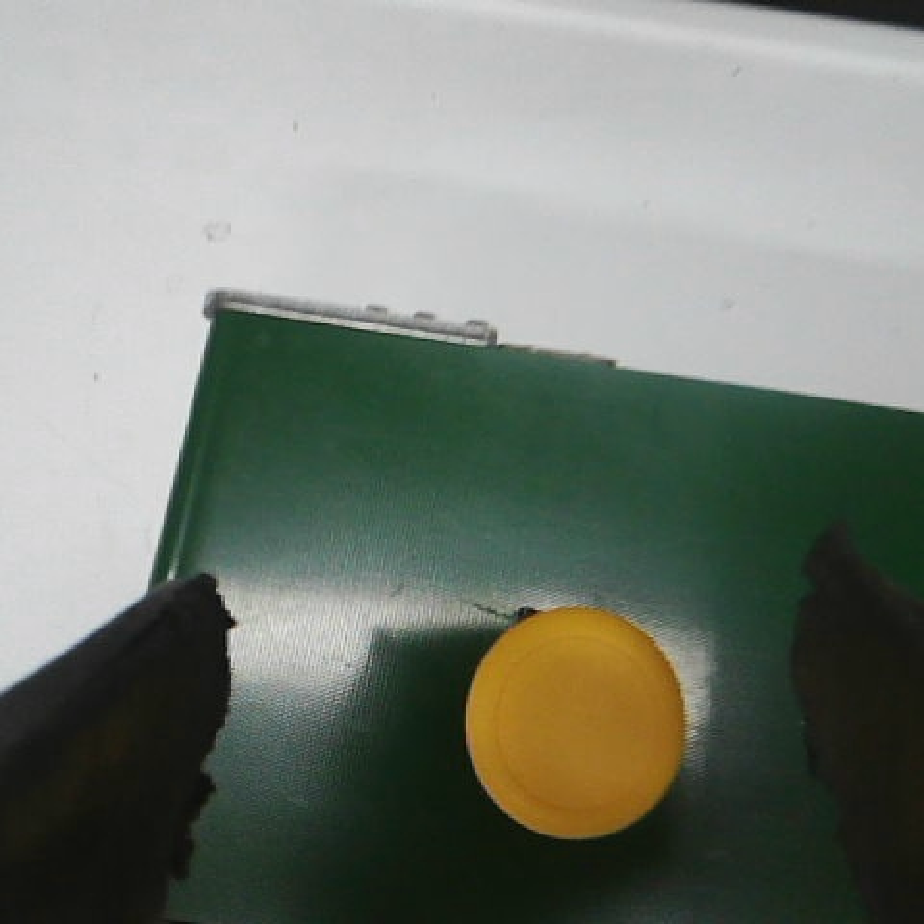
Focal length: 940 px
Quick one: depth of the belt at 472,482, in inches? 9.6 in.
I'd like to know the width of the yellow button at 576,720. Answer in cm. 3.8 cm.
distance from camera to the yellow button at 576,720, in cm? 15.7 cm.
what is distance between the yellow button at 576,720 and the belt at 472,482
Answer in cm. 9.5 cm.
